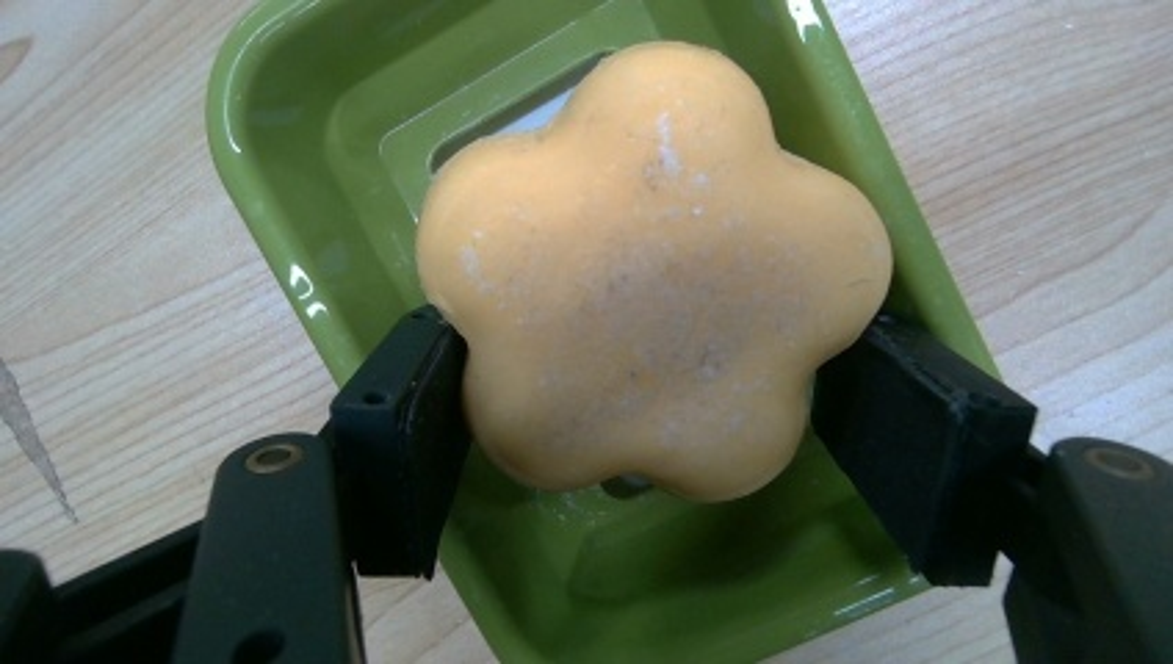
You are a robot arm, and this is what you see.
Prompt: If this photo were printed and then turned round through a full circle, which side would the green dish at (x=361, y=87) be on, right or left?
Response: left

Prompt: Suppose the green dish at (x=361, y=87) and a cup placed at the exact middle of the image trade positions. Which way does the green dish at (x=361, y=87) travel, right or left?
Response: right

